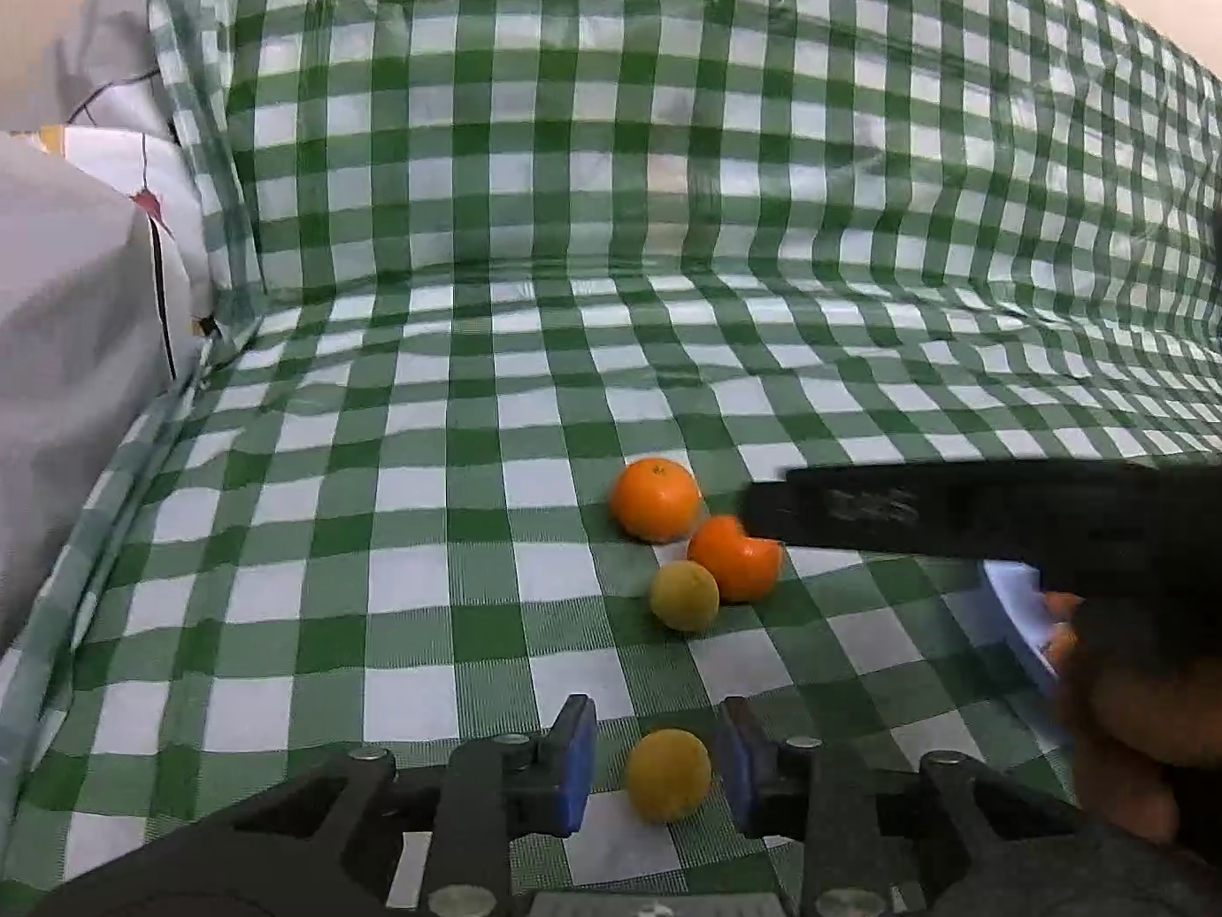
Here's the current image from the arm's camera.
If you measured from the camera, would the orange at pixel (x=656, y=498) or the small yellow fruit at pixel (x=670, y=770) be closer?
the small yellow fruit
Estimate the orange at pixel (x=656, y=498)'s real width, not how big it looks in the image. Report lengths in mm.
38 mm
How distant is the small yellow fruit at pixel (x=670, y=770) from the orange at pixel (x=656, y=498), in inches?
5.1 in
